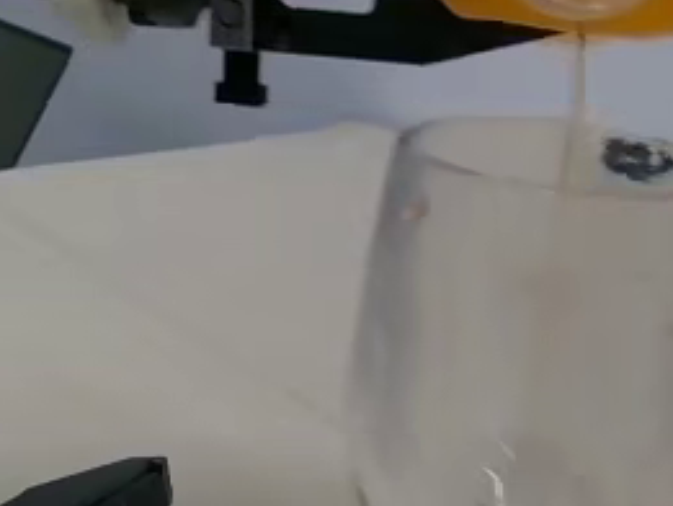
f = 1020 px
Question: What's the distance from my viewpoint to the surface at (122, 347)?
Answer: 0.502 m

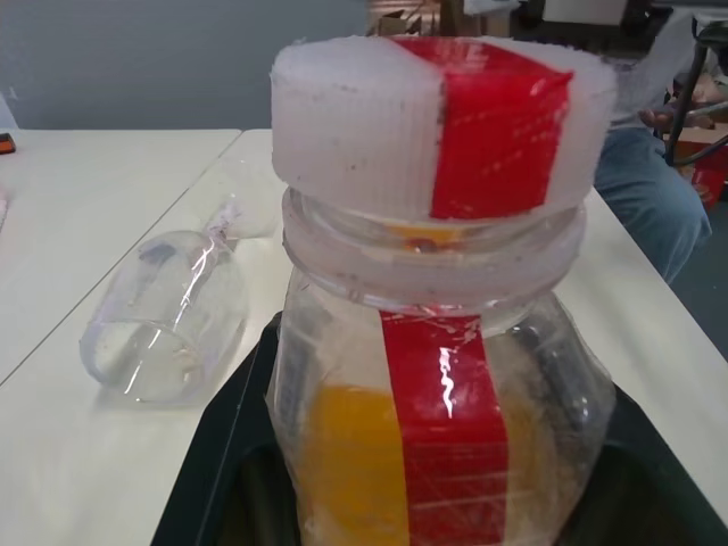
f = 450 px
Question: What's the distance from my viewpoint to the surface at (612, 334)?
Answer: 0.268 m

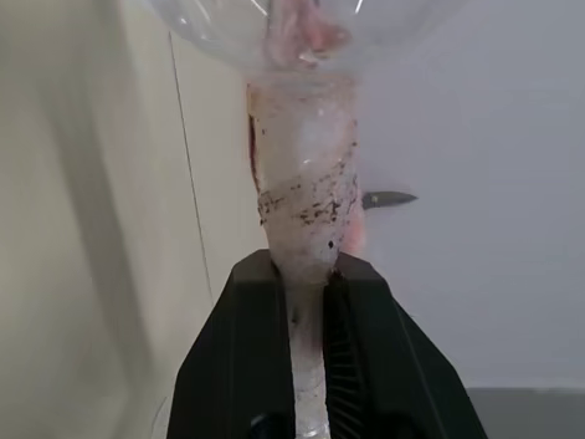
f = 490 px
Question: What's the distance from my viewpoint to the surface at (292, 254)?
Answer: 0.079 m

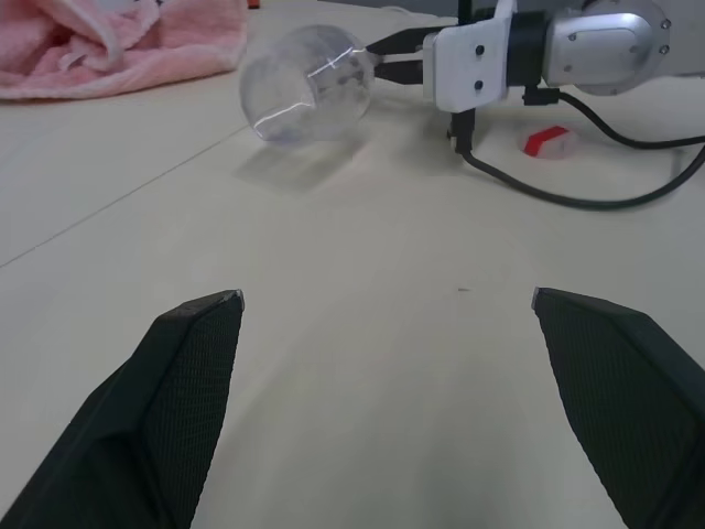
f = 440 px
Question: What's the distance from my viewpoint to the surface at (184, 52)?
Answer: 0.452 m

